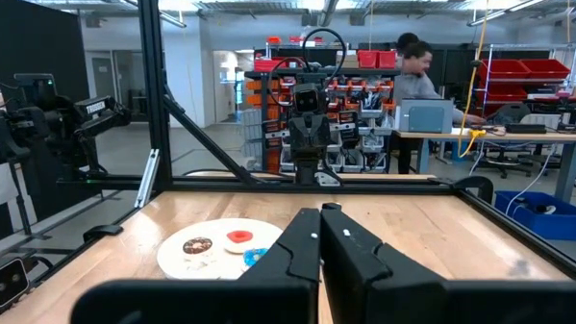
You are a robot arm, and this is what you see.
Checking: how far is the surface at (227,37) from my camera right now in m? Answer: 4.87 m
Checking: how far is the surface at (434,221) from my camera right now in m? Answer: 0.60 m
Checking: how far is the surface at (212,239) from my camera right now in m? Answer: 0.50 m
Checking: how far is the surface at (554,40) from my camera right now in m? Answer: 4.46 m
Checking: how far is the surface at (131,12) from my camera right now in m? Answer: 4.58 m
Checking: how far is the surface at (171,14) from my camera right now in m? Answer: 4.76 m
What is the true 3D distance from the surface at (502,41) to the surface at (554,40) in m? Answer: 0.68 m
